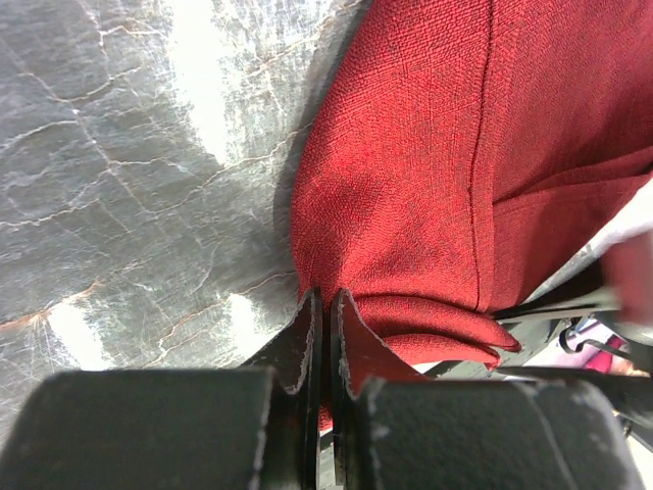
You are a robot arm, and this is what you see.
Find the depth of the point at column 436, row 420.
Its depth is about 3.1 centimetres.

The point at column 105, row 264 — depth?
It's 11.2 centimetres away.

Estimate the camera's range to the point at column 192, row 135.
About 10.5 centimetres.

